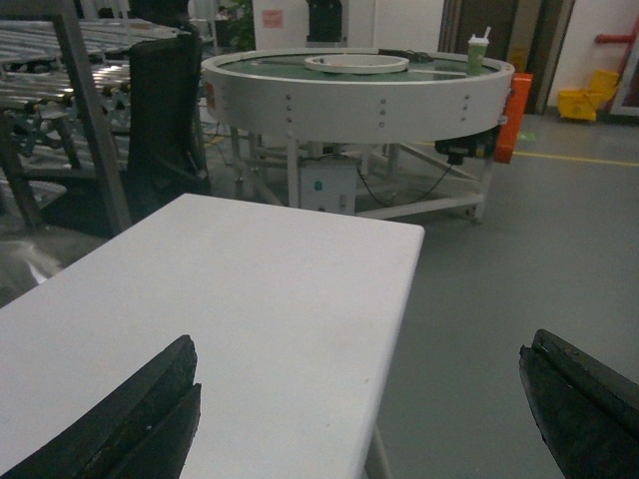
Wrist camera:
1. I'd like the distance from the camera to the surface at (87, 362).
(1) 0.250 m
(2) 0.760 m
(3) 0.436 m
(3)
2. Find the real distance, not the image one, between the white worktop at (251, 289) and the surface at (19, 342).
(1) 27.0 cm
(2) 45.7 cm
(1)
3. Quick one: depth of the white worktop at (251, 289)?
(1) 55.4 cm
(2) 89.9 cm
(1)
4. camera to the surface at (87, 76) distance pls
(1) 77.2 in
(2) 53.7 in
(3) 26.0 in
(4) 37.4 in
(4)
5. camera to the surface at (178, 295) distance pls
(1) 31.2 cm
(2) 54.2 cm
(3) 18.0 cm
(2)
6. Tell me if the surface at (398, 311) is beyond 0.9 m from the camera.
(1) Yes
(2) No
(2)
